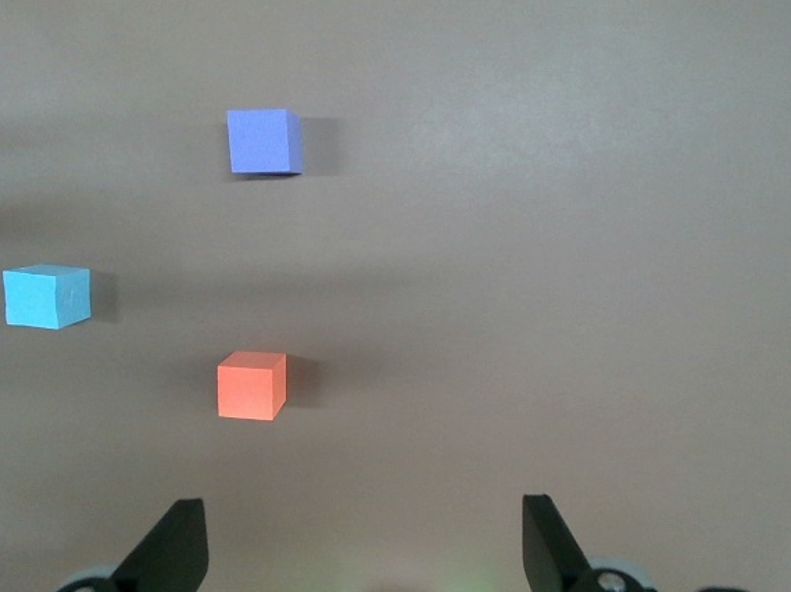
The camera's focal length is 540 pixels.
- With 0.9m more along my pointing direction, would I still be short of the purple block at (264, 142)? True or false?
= False
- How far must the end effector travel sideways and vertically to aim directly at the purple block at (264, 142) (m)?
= left by 0.120; up by 0.182
